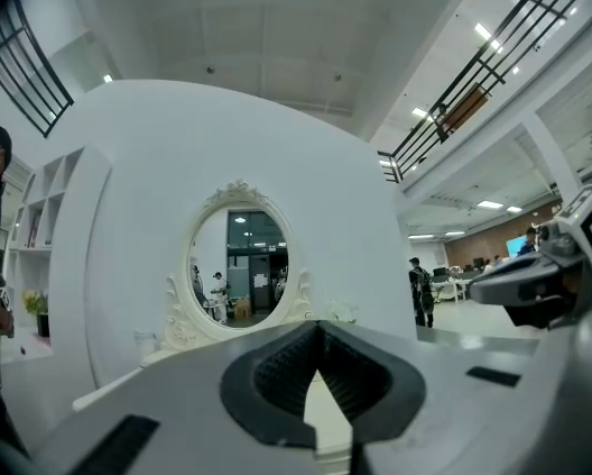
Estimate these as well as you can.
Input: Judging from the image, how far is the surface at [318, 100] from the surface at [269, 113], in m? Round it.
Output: 4.39 metres
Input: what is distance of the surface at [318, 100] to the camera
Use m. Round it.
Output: 4.04 metres
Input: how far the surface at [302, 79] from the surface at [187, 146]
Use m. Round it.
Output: 4.43 metres
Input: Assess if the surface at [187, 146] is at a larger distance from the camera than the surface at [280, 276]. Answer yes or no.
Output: yes
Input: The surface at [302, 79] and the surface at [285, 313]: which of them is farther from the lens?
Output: the surface at [302, 79]
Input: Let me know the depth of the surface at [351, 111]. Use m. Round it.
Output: 4.33 metres
